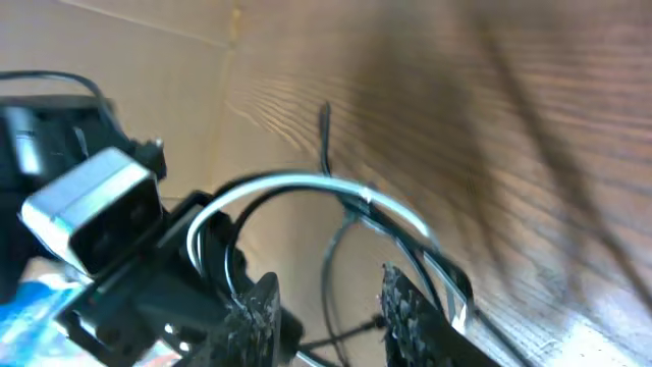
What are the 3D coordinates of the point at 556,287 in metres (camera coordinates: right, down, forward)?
(0.118, 0.054, 0.165)

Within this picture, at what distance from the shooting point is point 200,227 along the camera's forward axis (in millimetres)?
194

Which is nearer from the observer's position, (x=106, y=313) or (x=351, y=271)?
(x=106, y=313)

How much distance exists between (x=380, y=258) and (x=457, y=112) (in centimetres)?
13.2

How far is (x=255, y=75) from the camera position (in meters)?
0.613

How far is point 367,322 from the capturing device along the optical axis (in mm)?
286

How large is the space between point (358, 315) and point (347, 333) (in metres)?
0.025

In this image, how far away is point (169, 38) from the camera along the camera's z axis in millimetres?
723

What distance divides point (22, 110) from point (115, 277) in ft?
0.360

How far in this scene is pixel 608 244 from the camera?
149 millimetres

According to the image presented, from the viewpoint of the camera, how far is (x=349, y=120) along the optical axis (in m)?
0.336

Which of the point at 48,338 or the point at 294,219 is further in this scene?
the point at 48,338

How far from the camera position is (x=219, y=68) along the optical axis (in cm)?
78.9

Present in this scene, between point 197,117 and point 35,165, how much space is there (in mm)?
640

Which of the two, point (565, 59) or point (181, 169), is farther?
point (181, 169)

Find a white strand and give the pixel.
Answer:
[305, 182]

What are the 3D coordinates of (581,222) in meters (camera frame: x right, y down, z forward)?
(0.125, 0.020, 0.159)

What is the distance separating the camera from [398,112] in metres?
0.275
